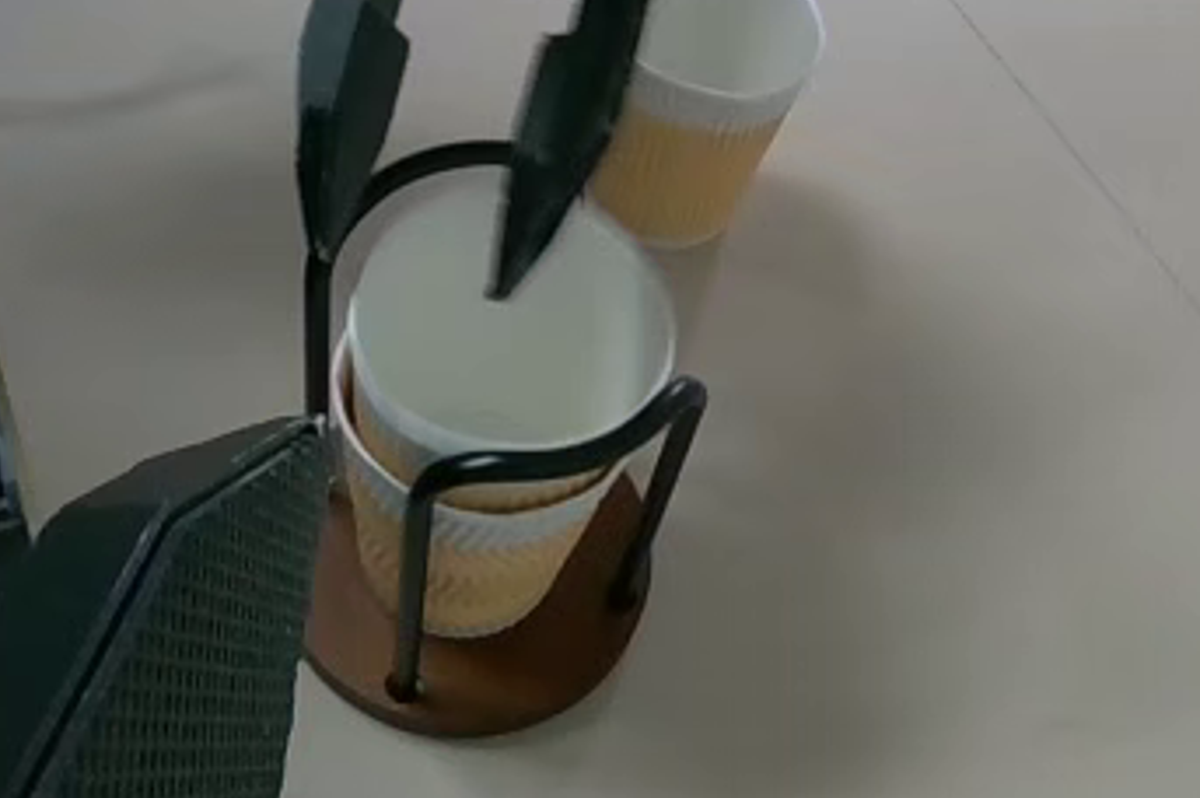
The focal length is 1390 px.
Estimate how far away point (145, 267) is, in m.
0.41
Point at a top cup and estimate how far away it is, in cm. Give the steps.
Pixel: (596, 351)
Edge pixels: (352, 344), (660, 278)
Size in the image = √((660 − 352)² + (344 − 278)²) = 315 px
Physical size ≈ 6.6 cm
Depth = focal length × physical size ÷ size in the image = 1390 × 6.6 ÷ 315 = 29.1 cm
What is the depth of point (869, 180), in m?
0.50
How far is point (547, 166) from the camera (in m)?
0.28
